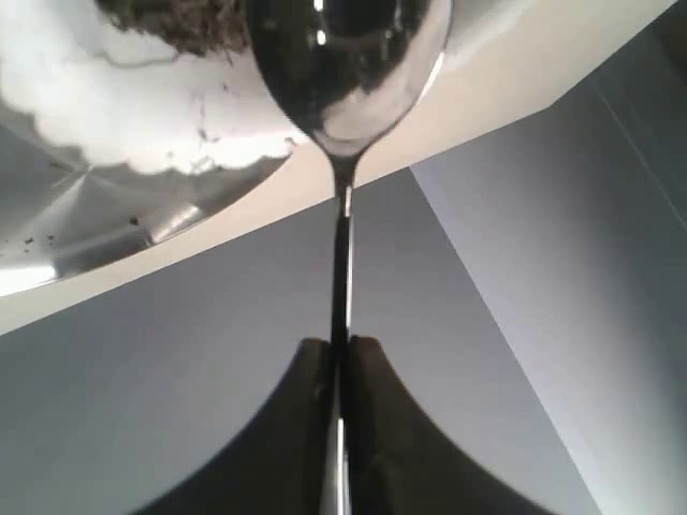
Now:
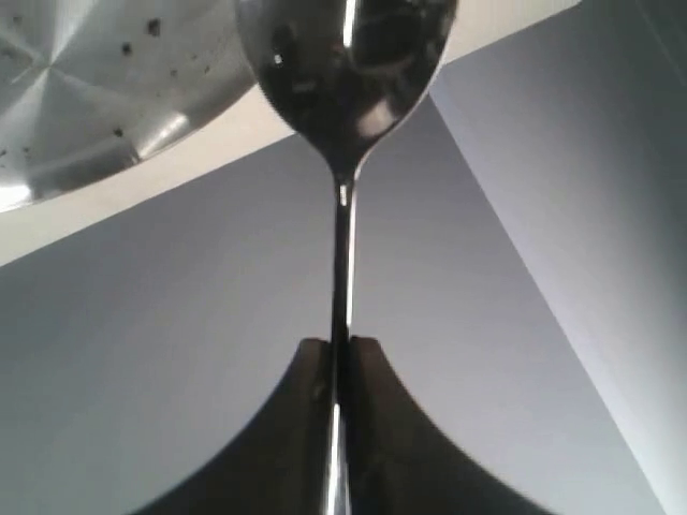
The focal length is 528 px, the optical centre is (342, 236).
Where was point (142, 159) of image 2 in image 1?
[155, 243]
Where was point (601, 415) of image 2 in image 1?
[582, 501]
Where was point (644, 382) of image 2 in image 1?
[625, 467]
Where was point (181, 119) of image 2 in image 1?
[195, 210]
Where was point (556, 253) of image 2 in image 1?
[538, 333]
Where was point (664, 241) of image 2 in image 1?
[642, 325]
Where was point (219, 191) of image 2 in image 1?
[214, 260]
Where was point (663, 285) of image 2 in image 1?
[642, 369]
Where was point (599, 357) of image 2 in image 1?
[580, 440]
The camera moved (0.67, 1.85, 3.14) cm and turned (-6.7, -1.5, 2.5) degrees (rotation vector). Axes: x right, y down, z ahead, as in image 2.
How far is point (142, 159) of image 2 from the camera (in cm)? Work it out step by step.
Match in image 1: (155, 243)
Lens distortion: small
With the camera's turn undone = (155, 243) rotated by (6.7, 1.5, -2.5) degrees = (169, 189)
Parallax in y = 189 - 159 = 30 px
Pixels from centre = 189 - 236 = -47 px
Depth = (focal length * move down - pixels from centre * move ahead) / parallax = (528 * 1.85 - (-47) * 3.14) / 30 = (976.8 - (-147.58)) / 30 = 1124.38 / 30 = 37.5 cm
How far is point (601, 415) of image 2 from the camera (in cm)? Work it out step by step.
Match in image 1: (582, 501)
Lens distortion: small
With the camera's turn undone = (582, 501) rotated by (6.7, 1.5, -2.5) degrees = (596, 420)
Parallax in x = 596 - 601 = -5 px, too small to triangulate
Estimated depth: about 99.1 cm
